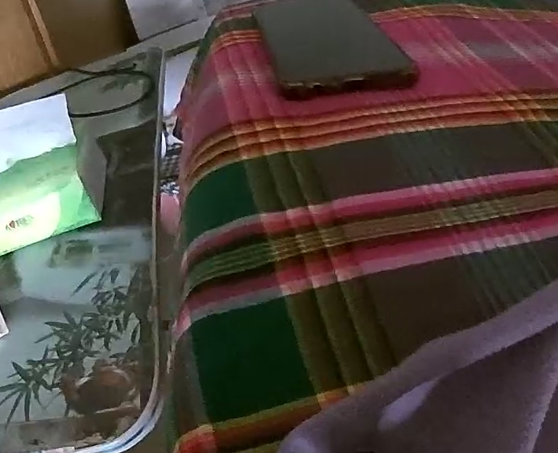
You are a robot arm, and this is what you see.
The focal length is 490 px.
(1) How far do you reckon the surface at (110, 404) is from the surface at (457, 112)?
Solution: 268 mm.
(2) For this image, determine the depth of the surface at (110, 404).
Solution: 280 mm.
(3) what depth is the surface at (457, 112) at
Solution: 236 mm.
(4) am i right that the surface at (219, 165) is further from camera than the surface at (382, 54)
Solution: Nope.
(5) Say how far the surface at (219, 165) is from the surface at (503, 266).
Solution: 127 mm.
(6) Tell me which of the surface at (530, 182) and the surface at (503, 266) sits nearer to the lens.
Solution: The surface at (503, 266).
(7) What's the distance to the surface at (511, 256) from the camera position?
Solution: 166 mm.
